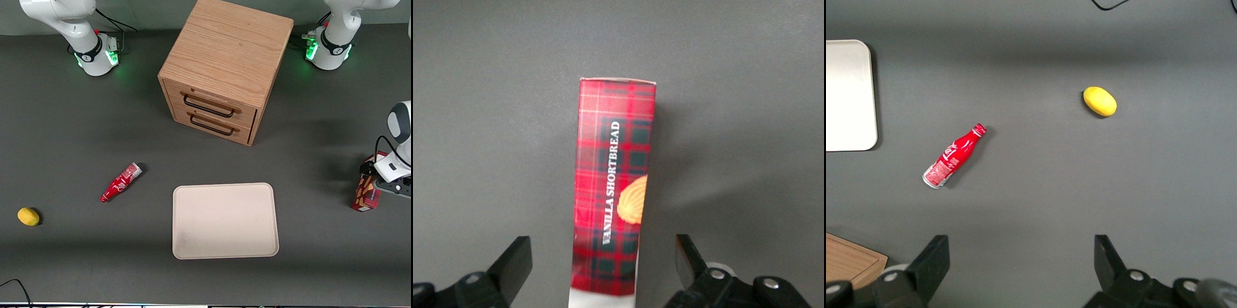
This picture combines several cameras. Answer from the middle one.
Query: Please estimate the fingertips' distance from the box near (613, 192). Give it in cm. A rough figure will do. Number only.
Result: 4
